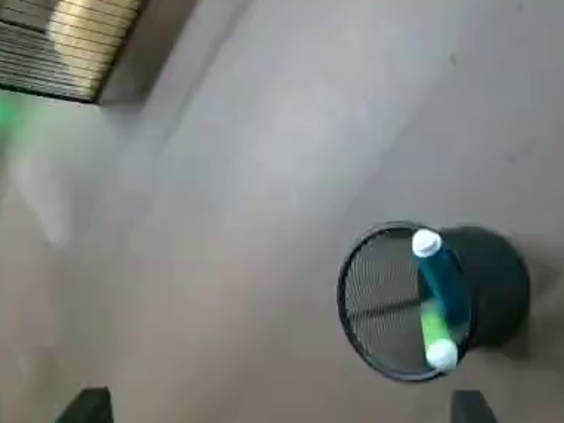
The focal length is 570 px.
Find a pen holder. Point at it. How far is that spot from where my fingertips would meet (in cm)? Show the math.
Where the fingertips would meet: pixel (285, 394), depth ≈ 15.6 cm
Pen holder: pixel (492, 287), depth ≈ 33.4 cm
Ahead = object depth − fingertip depth = 33.4 − 15.6 = 17.8 cm
Right of the fingertips ≈ 11.1 cm
Down from the fingertips ≈ 0.1 cm
Distance = √(ahead² + right² + down²) = √(17.8² + 11.1² + 0.1²) = 21.0 cm
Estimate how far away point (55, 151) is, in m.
0.78
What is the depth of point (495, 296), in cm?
33.5
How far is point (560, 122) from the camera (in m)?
0.36
